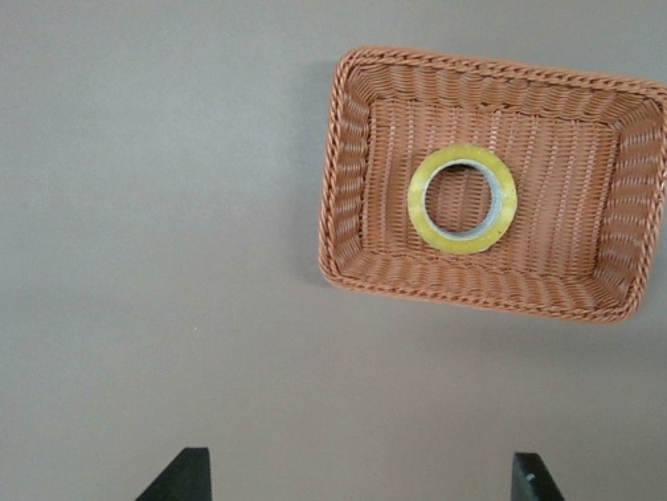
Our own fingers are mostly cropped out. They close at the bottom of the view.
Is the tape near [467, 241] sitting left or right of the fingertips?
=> Right
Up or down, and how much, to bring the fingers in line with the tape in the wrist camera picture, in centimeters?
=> Up by 7.6 cm
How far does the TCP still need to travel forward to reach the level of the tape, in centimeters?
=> 40.3 cm
